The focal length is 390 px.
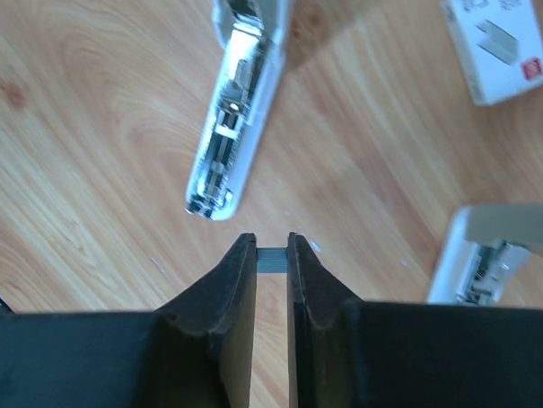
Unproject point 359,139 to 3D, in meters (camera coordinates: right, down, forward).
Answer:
(0.048, -0.035, 0.210)

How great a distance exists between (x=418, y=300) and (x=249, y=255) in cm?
15.9

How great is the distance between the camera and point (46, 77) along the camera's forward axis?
21.6cm

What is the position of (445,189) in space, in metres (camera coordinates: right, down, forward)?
(0.097, -0.008, 0.213)

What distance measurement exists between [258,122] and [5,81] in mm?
152

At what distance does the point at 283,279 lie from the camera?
244mm

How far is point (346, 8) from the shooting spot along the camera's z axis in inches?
7.43

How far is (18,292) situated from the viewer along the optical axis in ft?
0.885

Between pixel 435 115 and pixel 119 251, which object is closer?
pixel 435 115

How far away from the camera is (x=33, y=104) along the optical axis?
0.223 m

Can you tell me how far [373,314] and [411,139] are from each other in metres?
0.190

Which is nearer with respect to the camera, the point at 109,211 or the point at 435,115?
the point at 435,115

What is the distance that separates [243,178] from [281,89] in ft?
0.172

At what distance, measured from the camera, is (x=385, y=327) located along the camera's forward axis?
33 millimetres

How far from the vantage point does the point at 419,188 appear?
21.5 cm

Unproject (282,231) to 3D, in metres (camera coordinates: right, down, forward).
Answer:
(0.007, 0.016, 0.233)

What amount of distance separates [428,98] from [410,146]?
0.026m

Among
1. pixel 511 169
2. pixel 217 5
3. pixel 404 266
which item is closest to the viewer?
pixel 217 5

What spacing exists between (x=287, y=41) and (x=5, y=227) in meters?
0.217

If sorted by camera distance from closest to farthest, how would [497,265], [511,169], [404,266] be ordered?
[497,265], [511,169], [404,266]

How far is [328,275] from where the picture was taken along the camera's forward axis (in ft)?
0.327

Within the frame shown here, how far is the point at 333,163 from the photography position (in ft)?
0.707

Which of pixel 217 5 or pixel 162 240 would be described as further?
pixel 162 240
